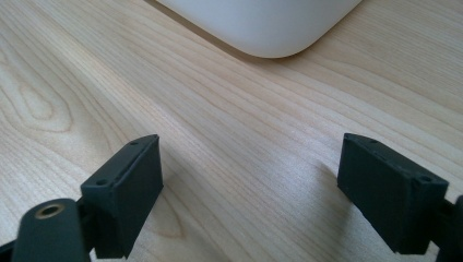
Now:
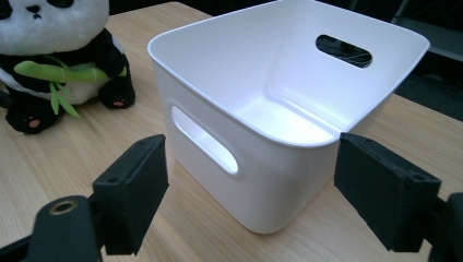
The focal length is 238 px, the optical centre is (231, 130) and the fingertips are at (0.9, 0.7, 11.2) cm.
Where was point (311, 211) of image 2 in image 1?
[350, 29]
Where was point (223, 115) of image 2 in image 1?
out of view
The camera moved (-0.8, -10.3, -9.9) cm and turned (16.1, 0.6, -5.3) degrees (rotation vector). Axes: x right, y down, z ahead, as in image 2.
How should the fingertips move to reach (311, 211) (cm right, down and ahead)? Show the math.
In image 1: (350, 29)
Lens distortion: small
With the camera's turn undone = (350, 29) rotated by (-16.1, -0.6, 5.3) degrees = (344, 112)
Disparity in y = 112 - 211 = -99 px
Pixels from centre = 112 - 130 = -18 px
Depth = (focal length * move down - pixels from centre * move ahead) / disparity = (238 * (-10.3) - (-18) * (-9.9)) / (-99) = (-2451.4 - 178.2) / (-99) = -2629.6 / (-99) = 26.6 cm
Right of the camera: about 9.1 cm
Down from the camera: about 9.1 cm
Offset = (right, down, depth) - fingertips = (9.1, 9.1, 26.6) - (0.9, 0.7, 11.2) = (8.2, 8.4, 15.4) cm
Between the fingers? no
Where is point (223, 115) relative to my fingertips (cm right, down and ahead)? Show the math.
In image 1: out of view, so can't triangulate
Depth: about 16.2 cm
Right of the camera = (x - centre x) * depth / focal length = (223 - 231) * 16.2 / 238 = -0.5 cm
Down from the camera = (y - centre y) * depth / focal length = (115 - 130) * 16.2 / 238 = -1.0 cm
Offset = (right, down, depth) - fingertips = (-0.5, -1.0, 16.2) - (0.9, 0.7, 11.2) = (-1.4, -1.7, 5.0) cm
Between the fingers? no
